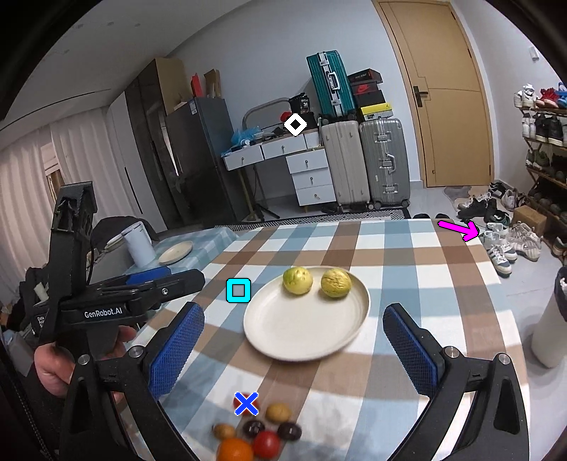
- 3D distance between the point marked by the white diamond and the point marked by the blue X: 1923 mm.
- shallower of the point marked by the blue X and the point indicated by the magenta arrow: The point marked by the blue X.
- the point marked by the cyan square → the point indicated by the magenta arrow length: 564 mm.
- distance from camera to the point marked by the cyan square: 444 mm.
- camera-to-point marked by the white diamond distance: 1677 mm.
